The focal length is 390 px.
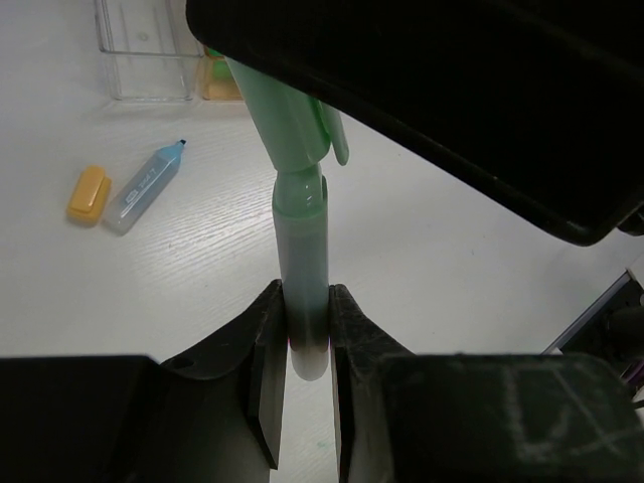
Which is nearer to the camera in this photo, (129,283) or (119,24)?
(129,283)

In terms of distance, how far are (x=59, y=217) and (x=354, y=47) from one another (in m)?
0.334

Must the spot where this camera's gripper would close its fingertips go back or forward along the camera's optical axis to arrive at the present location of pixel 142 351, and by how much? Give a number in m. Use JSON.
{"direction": "forward", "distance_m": 0.157}

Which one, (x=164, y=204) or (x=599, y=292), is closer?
(x=164, y=204)

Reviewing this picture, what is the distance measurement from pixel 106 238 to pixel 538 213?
1.102 ft

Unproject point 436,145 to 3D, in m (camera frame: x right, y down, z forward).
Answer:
(0.018, -0.017, 0.065)

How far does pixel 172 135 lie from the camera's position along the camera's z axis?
37.2 cm

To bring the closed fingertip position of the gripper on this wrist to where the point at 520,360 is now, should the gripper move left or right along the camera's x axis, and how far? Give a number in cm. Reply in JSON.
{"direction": "right", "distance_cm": 2.3}

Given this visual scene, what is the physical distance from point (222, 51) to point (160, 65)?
32.5cm

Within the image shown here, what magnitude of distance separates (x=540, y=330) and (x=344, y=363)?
0.513 m

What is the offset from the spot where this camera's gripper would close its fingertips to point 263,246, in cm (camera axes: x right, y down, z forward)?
(-5.2, -1.7, 22.1)

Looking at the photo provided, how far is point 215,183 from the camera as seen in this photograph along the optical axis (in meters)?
0.373

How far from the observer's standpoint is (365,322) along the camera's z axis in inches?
3.96

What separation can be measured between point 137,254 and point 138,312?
0.049m

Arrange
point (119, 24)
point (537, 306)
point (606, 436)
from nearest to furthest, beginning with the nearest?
point (606, 436), point (119, 24), point (537, 306)

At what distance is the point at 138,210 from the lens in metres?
0.330

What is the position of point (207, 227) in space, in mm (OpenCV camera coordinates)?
(-106, -17, 357)

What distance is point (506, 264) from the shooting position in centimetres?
48.0

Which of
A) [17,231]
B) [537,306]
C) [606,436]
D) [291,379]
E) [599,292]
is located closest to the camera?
[606,436]

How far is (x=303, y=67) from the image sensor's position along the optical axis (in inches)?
2.56

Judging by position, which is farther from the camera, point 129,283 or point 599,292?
point 599,292

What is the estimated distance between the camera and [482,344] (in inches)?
16.96

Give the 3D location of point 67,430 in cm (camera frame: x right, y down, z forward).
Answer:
(-2.0, 1.4, 3.1)

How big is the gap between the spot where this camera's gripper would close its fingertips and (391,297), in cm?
27.0

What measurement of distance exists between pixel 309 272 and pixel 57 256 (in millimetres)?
286

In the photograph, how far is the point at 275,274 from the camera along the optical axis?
1.204 feet

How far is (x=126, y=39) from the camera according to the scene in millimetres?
384
